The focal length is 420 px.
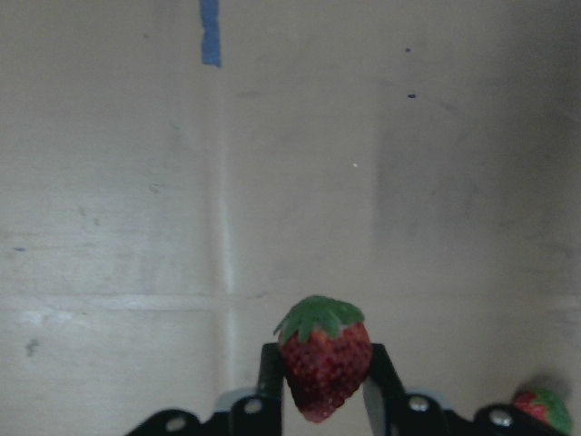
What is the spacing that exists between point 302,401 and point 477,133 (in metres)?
0.176

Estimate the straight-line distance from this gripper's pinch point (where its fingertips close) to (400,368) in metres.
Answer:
0.121

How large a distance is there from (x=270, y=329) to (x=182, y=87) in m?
0.148

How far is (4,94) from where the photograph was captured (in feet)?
0.751

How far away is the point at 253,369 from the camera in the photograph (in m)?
0.260

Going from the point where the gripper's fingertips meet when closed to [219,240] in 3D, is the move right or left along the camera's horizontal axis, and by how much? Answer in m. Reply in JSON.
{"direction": "left", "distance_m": 0.054}

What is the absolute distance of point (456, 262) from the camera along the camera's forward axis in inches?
9.81

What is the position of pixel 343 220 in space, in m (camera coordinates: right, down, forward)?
(0.030, 0.001, 0.244)

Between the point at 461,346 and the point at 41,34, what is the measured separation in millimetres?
298

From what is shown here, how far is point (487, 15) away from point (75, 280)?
274 millimetres

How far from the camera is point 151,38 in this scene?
22.4cm

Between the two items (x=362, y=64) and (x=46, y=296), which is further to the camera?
(x=46, y=296)

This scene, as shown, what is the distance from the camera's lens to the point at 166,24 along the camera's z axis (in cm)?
22.3

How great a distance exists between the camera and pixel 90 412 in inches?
10.41

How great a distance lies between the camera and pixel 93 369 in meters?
0.259

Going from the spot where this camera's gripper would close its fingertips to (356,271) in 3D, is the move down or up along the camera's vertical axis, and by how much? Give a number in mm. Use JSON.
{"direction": "up", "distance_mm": 26}

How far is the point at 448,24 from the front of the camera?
225 millimetres

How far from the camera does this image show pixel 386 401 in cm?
11.9

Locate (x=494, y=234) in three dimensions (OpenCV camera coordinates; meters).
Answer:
(0.118, 0.010, 0.246)

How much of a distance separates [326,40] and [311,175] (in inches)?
2.86

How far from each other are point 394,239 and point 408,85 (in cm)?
8.6

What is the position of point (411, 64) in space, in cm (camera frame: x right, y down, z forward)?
(6.5, -8.3, 22.8)

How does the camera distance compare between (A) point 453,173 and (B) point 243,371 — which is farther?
(B) point 243,371

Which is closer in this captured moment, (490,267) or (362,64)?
(362,64)

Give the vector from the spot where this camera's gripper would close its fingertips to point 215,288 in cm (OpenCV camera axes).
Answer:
(-5.7, -1.6, 9.0)
